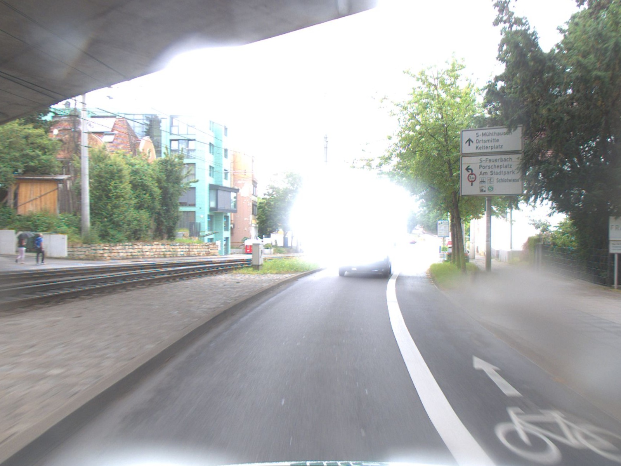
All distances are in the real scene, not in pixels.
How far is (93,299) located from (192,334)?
5.85 metres

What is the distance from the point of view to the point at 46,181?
49.5 meters

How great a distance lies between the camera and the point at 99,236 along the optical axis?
47.4 metres

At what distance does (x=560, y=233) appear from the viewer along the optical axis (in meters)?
26.0

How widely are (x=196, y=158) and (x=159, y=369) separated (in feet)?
243

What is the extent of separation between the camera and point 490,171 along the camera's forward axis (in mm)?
20271

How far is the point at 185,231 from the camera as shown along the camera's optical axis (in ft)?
246

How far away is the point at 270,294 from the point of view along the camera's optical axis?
51.8 feet

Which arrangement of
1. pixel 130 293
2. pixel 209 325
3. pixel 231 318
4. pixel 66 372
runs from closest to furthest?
1. pixel 66 372
2. pixel 209 325
3. pixel 231 318
4. pixel 130 293

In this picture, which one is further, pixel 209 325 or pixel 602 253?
pixel 602 253

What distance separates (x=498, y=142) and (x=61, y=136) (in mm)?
45619

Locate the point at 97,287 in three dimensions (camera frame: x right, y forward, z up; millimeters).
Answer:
(-5442, 15955, -1323)

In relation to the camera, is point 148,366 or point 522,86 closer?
point 148,366

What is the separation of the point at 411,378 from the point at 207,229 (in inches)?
2909

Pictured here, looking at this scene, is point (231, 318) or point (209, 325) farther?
point (231, 318)

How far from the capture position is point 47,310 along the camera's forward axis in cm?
1154

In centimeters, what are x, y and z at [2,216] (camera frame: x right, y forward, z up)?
(-2349, 4763, 120)

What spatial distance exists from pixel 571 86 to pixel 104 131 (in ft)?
187

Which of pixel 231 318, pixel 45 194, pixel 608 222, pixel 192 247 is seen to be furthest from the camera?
pixel 192 247

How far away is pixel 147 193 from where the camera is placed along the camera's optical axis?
5316 centimetres

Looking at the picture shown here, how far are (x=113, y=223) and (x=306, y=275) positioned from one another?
29463mm

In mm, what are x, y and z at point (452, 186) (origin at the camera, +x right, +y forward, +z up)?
(5418, 23985, 1687)

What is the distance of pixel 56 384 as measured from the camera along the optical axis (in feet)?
18.5
